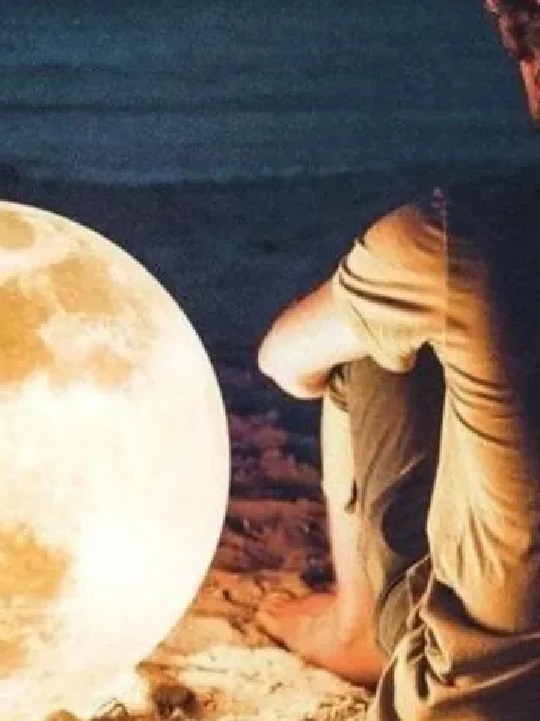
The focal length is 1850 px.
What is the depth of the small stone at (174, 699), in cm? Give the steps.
Endpoints: (152, 701), (196, 701)
True span ≈ 10.2 cm
Apparent span = 196 - 152 = 44 px
Distance from the camera = focal length × true span / apparent span = 1850 × 10.2 / 44 = 428.9 cm
